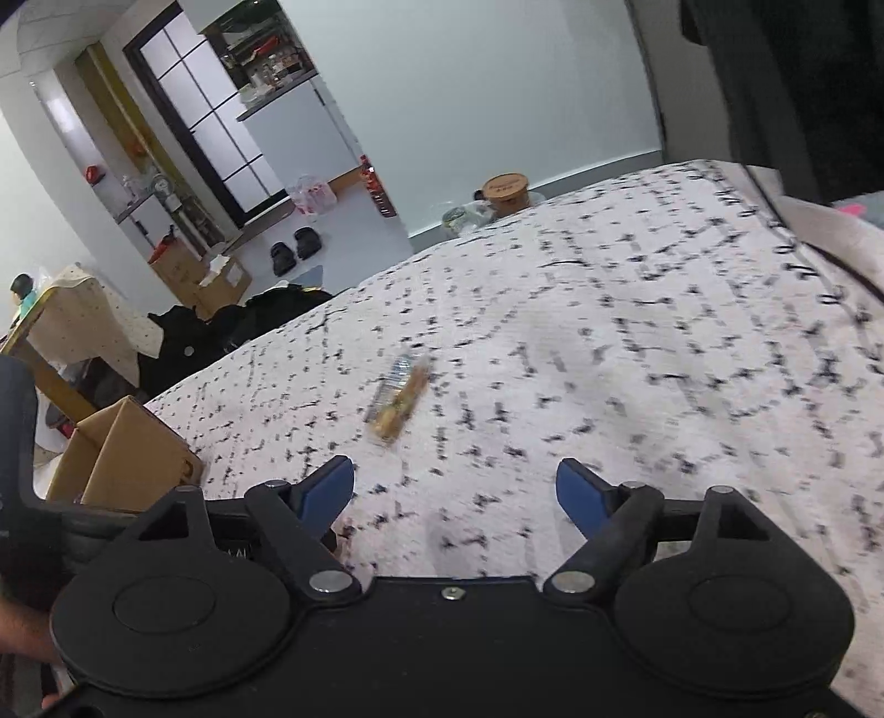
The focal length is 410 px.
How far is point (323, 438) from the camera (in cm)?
27.4
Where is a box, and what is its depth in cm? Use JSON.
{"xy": [121, 459], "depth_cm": 23.6}
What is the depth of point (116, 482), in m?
0.225
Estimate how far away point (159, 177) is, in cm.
220.9
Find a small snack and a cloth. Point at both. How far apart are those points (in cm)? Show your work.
Small snack: pixel (397, 395), depth: about 24.3 cm
Cloth: pixel (642, 327), depth: about 19.6 cm
Difference in the image plane: about 13.5 cm
Depth difference = 24.3 - 19.6 = 4.7 cm
Distance = sqrt(difference in the image plane^2 + depth difference^2) = sqrt(13.5^2 + 4.7^2) = 14.3 cm
